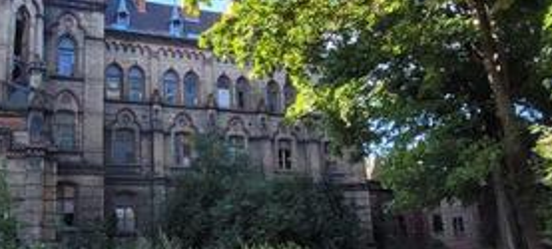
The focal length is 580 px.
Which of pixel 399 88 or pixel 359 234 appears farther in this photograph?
pixel 359 234

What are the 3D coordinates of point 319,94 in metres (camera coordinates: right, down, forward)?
(0.98, -0.71, 14.24)

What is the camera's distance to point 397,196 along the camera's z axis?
14.7 meters

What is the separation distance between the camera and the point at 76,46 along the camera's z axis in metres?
28.0

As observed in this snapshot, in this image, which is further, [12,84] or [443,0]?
[12,84]

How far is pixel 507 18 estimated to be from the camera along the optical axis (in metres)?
12.4

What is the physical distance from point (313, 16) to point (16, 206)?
13324mm

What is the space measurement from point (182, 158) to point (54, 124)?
7.06 metres

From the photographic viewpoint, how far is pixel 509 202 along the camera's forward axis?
14288mm

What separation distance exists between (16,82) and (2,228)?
12.5 m

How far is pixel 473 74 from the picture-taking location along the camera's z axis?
47.1ft

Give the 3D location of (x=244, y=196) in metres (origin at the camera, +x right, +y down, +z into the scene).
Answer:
(-1.54, 3.26, 26.20)

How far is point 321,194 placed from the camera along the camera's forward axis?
96.6 feet

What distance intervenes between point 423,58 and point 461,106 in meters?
2.13

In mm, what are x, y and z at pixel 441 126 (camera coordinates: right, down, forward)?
(3697, 58, 13970)

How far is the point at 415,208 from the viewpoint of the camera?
15.4 meters

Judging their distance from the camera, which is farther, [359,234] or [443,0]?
[359,234]

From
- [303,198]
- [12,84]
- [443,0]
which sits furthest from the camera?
[303,198]

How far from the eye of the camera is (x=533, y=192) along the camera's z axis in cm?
1196

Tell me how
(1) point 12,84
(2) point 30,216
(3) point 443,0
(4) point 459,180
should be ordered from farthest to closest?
(1) point 12,84 → (2) point 30,216 → (4) point 459,180 → (3) point 443,0

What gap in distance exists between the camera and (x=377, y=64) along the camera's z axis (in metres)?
14.1

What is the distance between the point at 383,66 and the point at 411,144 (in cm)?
200

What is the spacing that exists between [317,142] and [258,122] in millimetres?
3721
